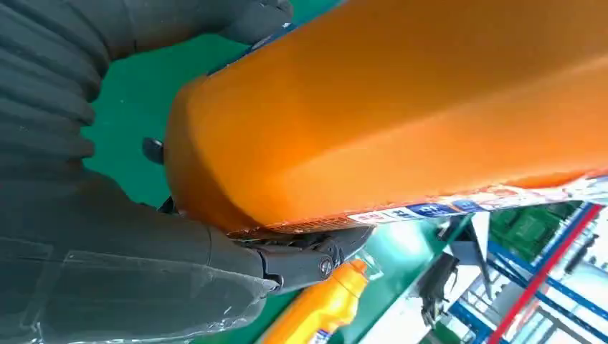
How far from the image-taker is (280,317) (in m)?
0.414

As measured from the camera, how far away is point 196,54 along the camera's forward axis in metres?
0.214

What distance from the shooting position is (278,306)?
42.1 centimetres

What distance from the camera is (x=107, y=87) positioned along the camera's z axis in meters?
0.192

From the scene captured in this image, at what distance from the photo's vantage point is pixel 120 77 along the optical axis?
0.193 meters

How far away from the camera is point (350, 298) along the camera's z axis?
0.408 meters

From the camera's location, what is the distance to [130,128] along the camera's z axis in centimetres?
21.1

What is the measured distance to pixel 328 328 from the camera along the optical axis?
0.405 m

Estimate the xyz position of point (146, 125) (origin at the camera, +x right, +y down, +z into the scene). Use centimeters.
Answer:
(-11.0, -3.4, 21.7)

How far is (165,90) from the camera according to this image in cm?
21.3
